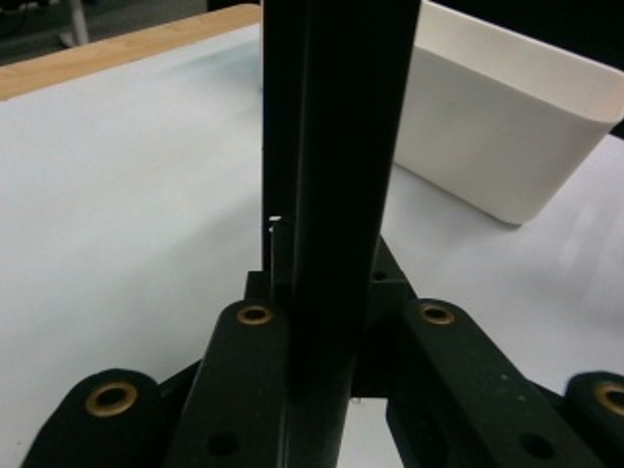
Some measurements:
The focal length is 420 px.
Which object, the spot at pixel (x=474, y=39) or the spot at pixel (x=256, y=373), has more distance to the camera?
The spot at pixel (x=474, y=39) is more distant.
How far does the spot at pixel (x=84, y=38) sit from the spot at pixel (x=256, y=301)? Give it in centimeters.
Straight line: 189.2 cm.
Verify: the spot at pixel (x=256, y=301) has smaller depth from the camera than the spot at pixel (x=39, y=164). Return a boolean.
true
